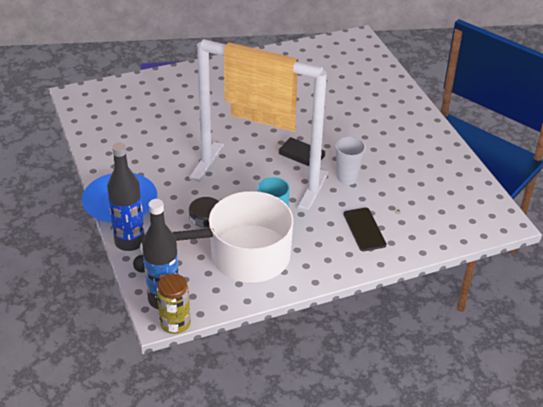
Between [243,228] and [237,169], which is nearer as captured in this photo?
[243,228]

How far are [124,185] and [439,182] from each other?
0.859 metres

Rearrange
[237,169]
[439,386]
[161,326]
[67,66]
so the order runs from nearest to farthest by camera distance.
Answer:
[161,326]
[237,169]
[439,386]
[67,66]

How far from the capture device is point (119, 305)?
3.419m

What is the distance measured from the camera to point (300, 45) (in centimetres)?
304.2

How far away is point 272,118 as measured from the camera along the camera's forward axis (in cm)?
245.3

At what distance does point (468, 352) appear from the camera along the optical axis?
10.808ft

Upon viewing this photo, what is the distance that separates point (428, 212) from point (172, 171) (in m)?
0.688

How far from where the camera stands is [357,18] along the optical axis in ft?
15.401

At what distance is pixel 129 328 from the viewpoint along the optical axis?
3343 millimetres

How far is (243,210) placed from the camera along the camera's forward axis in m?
2.399

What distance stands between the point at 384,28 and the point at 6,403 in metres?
2.640

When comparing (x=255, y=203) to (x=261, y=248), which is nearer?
(x=261, y=248)

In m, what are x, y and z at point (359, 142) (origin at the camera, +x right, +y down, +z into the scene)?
(0.230, -0.161, 2.529)

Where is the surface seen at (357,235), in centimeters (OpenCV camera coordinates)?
(21.5, 8.0, 241.0)

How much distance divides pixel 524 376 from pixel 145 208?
1507 millimetres

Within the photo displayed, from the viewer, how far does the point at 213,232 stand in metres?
2.256
